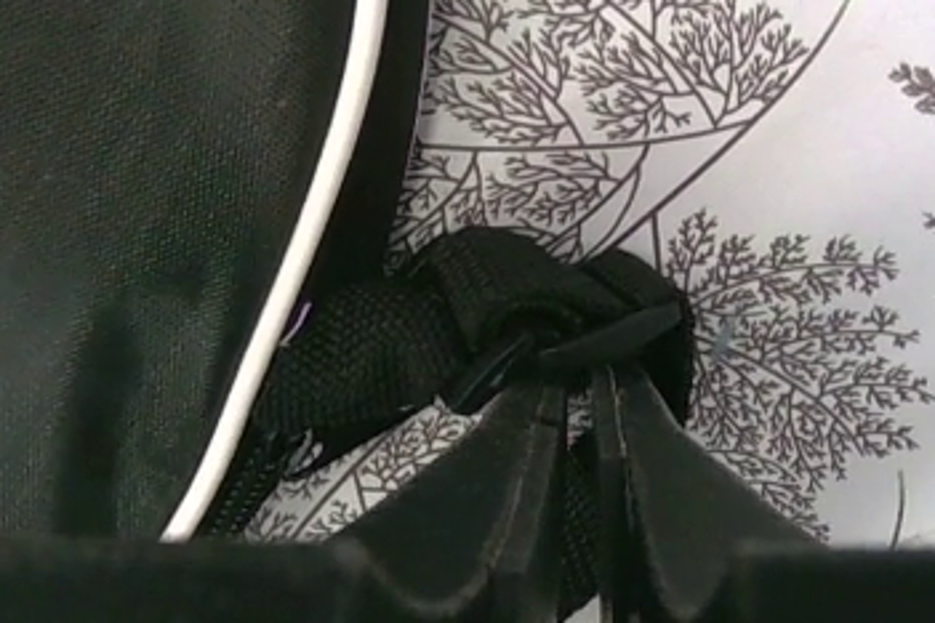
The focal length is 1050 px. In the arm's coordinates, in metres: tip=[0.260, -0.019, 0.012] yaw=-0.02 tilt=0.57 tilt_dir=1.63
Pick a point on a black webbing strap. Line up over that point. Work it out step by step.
Black webbing strap: pixel (486, 315)
Where the gripper would land: (580, 369)
Error right in the image ≈ -0.011 m
Error up in the image ≈ 0.012 m
Image right, in the arm's axes = (cos(yaw), sin(yaw)) = (cos(-0.02), sin(-0.02)) = (1.000, -0.020)
Image up, in the arm's axes = (-sin(yaw), cos(yaw)) = (0.020, 1.000)
Move = error right × image right + error up × image up = -0.011 × (1.000, -0.020) + 0.012 × (0.020, 1.000) = (-0.011, 0.012) m
New position = tip + move = (0.260, -0.019) + (-0.011, 0.012) = (0.249, -0.007) m
Distance to move = √((-0.011)² + 0.012²) = 0.016 m
Lined up before the move (within 0.02 m)? 0.016 < 0.02, so yes
